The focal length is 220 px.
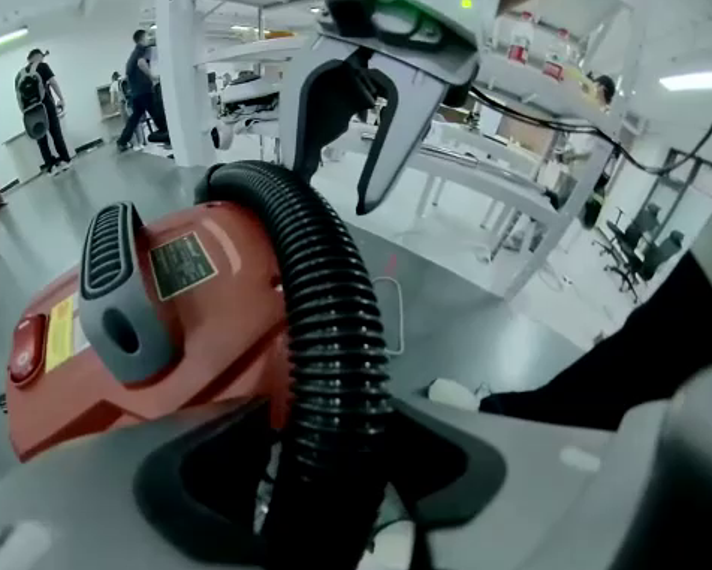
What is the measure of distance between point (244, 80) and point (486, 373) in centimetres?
165.2

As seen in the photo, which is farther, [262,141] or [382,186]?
[262,141]

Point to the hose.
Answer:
(319, 305)

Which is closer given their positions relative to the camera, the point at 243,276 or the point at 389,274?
the point at 243,276

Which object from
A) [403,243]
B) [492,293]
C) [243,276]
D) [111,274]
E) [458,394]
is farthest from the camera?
[403,243]

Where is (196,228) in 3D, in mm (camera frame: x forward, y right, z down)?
(148, -124, -46)

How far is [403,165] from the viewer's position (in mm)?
129

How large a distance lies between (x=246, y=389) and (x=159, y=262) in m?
0.106

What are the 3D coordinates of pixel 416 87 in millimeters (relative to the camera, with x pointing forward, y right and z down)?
(105, 39, -112)

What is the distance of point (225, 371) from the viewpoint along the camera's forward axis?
0.308 feet

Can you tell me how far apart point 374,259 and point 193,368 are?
2.659ft

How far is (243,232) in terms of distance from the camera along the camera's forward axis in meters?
0.151

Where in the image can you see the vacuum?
(199,350)

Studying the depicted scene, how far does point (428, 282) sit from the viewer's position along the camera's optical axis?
2.765 ft

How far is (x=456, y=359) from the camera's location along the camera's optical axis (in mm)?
631

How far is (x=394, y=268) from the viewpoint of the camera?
0.855 metres

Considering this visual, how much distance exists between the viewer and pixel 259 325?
11.1cm

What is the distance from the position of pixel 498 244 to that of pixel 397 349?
108.6 centimetres

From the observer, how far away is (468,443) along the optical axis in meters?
0.069
